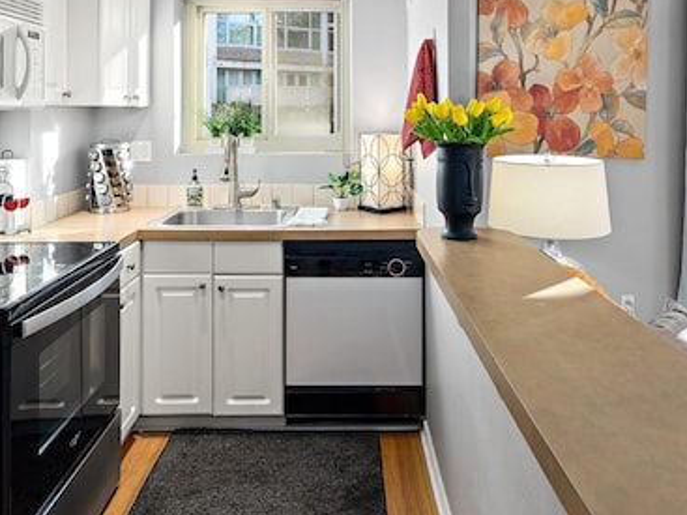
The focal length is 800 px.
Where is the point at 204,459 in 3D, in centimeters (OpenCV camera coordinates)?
(-55, 81, 320)

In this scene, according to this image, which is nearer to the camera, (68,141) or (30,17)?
(30,17)

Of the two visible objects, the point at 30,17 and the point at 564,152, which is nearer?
the point at 30,17

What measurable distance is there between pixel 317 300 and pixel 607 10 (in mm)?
2129

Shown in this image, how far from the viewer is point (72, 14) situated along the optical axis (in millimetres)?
3418

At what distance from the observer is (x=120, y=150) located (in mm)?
4018

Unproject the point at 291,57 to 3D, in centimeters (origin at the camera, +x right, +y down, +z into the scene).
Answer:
(-28, -108, 434)

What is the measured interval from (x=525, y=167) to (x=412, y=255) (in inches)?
30.5

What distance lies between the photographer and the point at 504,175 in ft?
9.31

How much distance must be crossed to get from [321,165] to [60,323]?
2.17 metres

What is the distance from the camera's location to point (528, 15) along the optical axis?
4.02 metres

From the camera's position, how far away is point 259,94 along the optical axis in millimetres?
4341

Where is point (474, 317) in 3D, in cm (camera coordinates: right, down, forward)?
(25, 11, 152)

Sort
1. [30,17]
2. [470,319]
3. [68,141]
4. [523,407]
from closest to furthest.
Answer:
[523,407], [470,319], [30,17], [68,141]

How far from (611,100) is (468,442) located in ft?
8.65

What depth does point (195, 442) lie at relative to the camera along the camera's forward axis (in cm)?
337

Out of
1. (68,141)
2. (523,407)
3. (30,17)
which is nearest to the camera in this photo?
(523,407)

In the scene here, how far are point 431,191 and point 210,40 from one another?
1.82 meters

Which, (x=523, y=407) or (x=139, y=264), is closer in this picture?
(x=523, y=407)

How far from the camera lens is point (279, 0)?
4288mm

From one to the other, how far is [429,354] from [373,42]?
177cm

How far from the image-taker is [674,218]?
416 centimetres

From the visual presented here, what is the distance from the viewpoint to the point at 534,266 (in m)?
2.02
